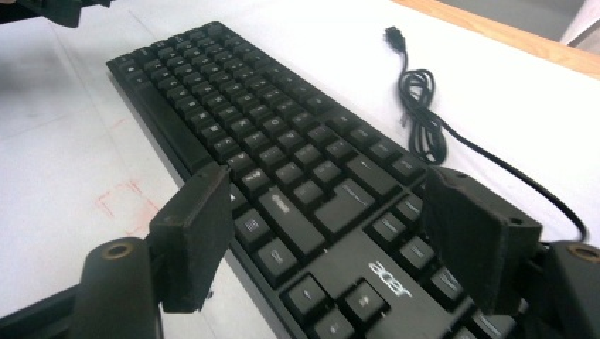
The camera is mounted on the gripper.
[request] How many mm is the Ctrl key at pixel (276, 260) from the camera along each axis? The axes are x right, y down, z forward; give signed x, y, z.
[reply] (-12, 47, 156)
